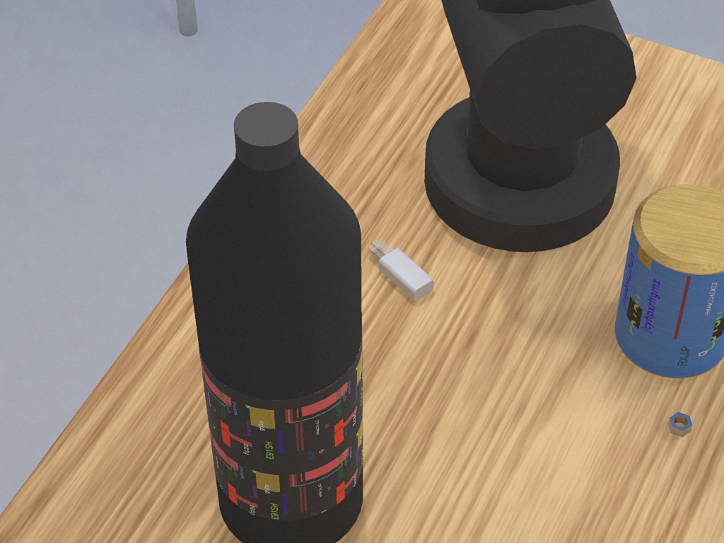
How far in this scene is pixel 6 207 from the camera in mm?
2288

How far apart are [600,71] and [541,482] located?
0.257 meters

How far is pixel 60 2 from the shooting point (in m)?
2.579

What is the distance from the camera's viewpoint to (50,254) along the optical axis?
2.230m

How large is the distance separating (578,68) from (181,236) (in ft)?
4.250

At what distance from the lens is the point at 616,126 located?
3.963ft

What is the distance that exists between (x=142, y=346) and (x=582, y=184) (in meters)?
0.317

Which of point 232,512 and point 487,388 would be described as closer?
point 232,512

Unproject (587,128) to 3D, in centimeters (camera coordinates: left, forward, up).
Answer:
(-14.5, 105.7, 9.2)

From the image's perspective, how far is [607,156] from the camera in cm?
113.8

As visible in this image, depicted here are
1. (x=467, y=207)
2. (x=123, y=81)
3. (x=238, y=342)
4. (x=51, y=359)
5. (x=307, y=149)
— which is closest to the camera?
(x=238, y=342)

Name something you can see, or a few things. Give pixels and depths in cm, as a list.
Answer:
- bottle (280, 338): 81.4 cm
- plug (401, 270): 110.1 cm

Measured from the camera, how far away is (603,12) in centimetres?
101.0

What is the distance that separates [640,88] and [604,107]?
200 millimetres

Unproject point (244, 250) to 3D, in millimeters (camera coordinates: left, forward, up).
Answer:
(56, 786, 10)

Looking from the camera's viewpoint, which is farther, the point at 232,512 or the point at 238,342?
the point at 232,512

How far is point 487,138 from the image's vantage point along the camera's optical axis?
1.097m

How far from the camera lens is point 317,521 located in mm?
947
